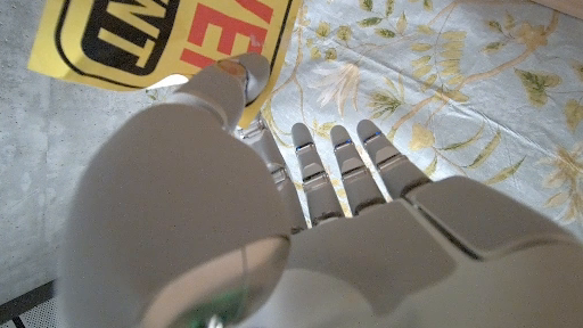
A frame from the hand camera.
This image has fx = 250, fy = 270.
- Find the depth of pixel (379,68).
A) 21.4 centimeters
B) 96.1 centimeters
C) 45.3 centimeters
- C)
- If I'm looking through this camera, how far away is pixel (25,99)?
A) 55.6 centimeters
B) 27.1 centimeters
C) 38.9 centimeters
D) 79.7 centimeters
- D)
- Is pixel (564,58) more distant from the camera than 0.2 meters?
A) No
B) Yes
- B)
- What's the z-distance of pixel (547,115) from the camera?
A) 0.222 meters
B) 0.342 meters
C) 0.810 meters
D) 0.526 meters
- B)
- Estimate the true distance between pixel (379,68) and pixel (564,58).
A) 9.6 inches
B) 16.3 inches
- A)
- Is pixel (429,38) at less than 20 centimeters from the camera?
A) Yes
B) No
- B)
